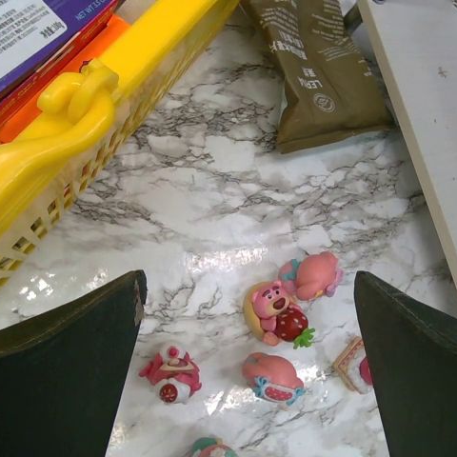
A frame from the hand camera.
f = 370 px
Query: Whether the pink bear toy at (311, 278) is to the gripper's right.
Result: Yes.
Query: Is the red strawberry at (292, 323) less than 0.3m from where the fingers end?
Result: Yes.
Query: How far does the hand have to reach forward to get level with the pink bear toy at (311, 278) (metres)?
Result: 0.114m.
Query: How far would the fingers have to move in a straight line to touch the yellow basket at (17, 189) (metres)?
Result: 0.084m.
